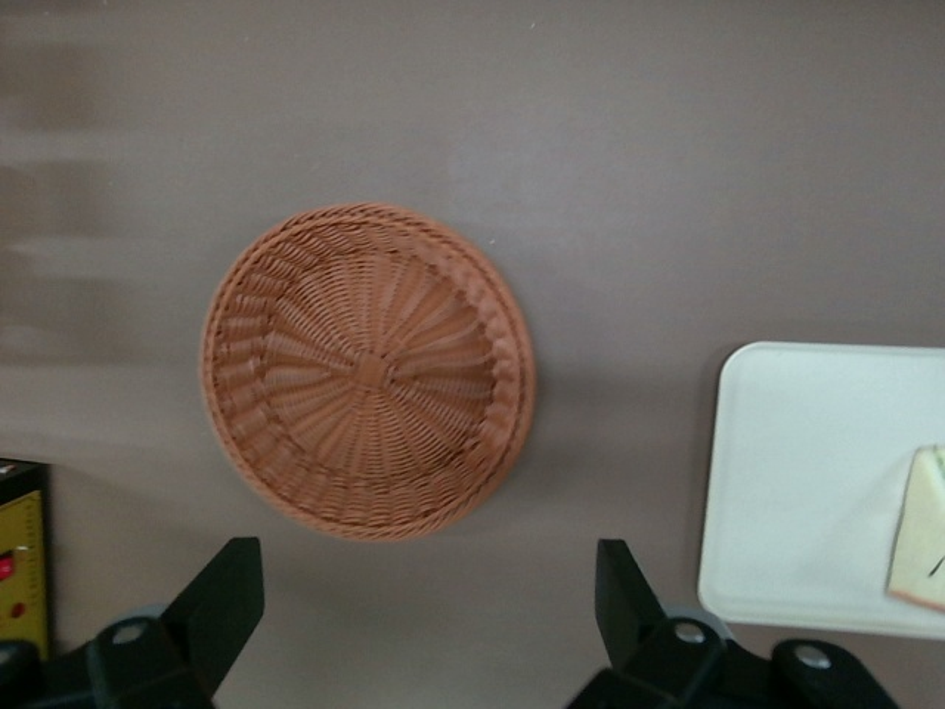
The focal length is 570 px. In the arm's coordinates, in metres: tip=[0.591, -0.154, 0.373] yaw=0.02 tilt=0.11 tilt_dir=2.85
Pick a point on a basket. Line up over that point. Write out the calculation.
Basket: pixel (369, 372)
Where the gripper would land: (502, 372)
Offset right in the image ≈ -0.123 m
Offset up in the image ≈ -0.005 m
Image right, in the arm's axes = (cos(yaw), sin(yaw)) = (cos(0.02), sin(0.02)) = (1.000, 0.020)
Image up, in the arm's axes = (-sin(yaw), cos(yaw)) = (-0.020, 1.000)
Move = offset right · image right + offset up · image up = -0.123 · (1.000, 0.020) + (-0.005) · (-0.020, 1.000) = (-0.123, -0.007) m
New position = tip + move = (0.591, -0.154) + (-0.123, -0.007) = (0.468, -0.161) m
Length of the move = √((-0.123)² + (-0.007)²) = 0.123 m
Lined up before the move (within 0.02 m)? 0.123 ≥ 0.02, so no
